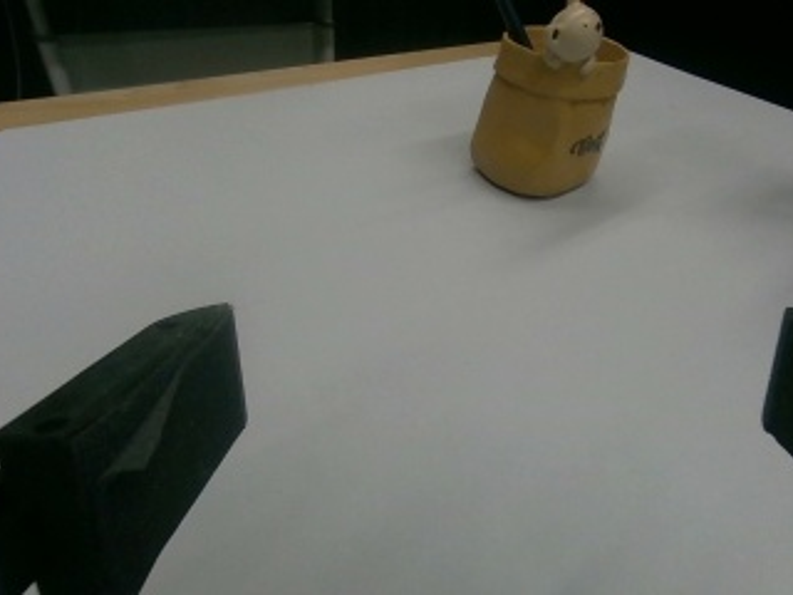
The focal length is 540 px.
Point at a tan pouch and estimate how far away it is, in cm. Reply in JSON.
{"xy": [541, 135], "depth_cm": 29.5}
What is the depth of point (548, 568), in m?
0.15
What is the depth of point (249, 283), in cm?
23.2
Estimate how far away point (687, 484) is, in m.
0.18
